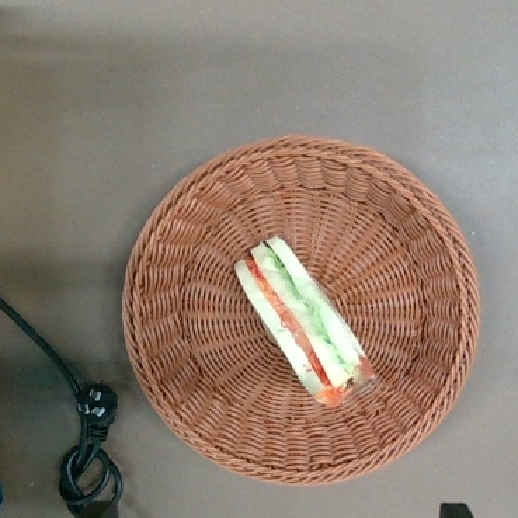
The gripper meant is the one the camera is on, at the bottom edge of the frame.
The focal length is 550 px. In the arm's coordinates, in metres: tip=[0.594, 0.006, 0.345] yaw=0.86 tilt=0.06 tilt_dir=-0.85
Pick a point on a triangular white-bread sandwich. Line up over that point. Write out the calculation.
Triangular white-bread sandwich: pixel (315, 337)
Spot straight below the gripper: (309, 324)
Offset right in the picture ≈ 0.004 m
Offset up in the picture ≈ -0.011 m
Picture right, in the arm's axes = (cos(yaw), sin(yaw)) = (cos(0.86), sin(0.86)) = (0.652, 0.758)
Picture up, in the arm's axes = (-sin(yaw), cos(yaw)) = (-0.758, 0.652)
Move = offset right × picture right + offset up × picture up = 0.004 × (0.652, 0.758) + (-0.011) × (-0.758, 0.652) = (0.011, -0.004) m
New position = tip + move = (0.594, 0.006) + (0.011, -0.004) = (0.605, 0.002) m
Length of the move = √(0.011² + (-0.004)²) = 0.012 m
Lined up before the move (within 0.02 m)? 0.012 < 0.02, so yes
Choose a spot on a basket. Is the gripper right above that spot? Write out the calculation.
Basket: pixel (368, 230)
Spot straight below the gripper: (309, 324)
Offset right in the picture ≈ 0.051 m
Offset up in the picture ≈ 0.070 m
Picture right, in the arm's axes = (cos(yaw), sin(yaw)) = (cos(0.86), sin(0.86)) = (0.652, 0.758)
Picture up, in the arm's axes = (-sin(yaw), cos(yaw)) = (-0.758, 0.652)
Move = offset right × picture right + offset up × picture up = 0.051 × (0.652, 0.758) + 0.070 × (-0.758, 0.652) = (-0.020, 0.084) m
New position = tip + move = (0.594, 0.006) + (-0.020, 0.084) = (0.574, 0.090) m
Length of the move = √((-0.020)² + 0.084²) = 0.086 m
Lined up (within 0.02 m)? 0.086 ≥ 0.02, so no
